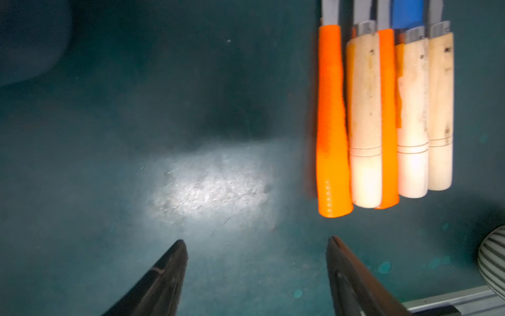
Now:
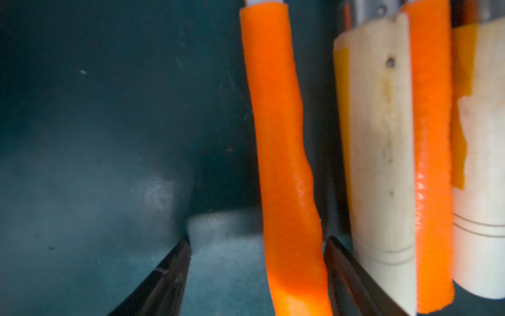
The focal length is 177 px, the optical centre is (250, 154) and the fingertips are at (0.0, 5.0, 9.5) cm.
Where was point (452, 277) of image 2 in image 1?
[397, 188]
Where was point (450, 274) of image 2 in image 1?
[397, 186]
